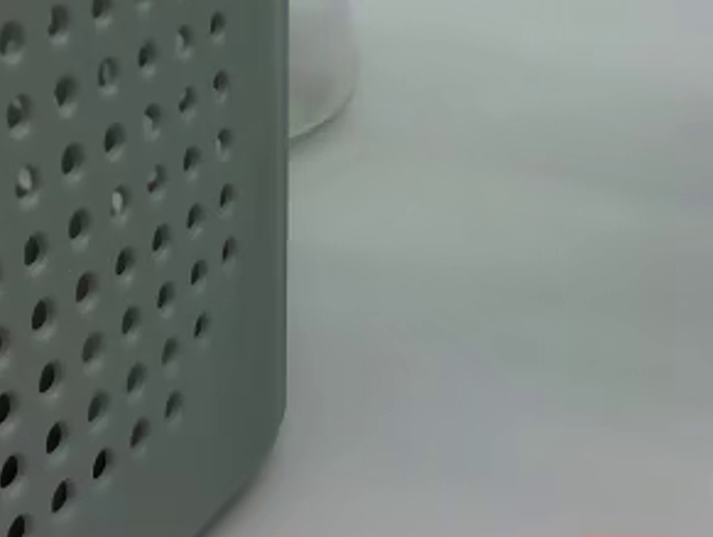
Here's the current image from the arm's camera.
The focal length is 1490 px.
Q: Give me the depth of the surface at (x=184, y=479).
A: About 262 mm
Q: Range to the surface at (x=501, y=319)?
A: About 368 mm
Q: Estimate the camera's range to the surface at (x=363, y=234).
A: About 417 mm
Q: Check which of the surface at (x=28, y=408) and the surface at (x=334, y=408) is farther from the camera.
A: The surface at (x=334, y=408)
